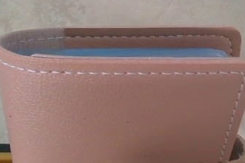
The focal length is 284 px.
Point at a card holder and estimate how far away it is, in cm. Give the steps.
Position in the image: (121, 130)
Endpoints: (4, 116), (242, 115)
Apparent size = sqrt((242 - 4)^2 + (116 - 115)^2) = 238 px
Real size ≈ 6.7 cm
Distance from the camera = focal length * real size / apparent size = 284 * 6.7 / 238 = 8.0 cm
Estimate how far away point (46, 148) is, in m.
0.082
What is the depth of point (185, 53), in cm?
8.6
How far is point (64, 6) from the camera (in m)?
0.364
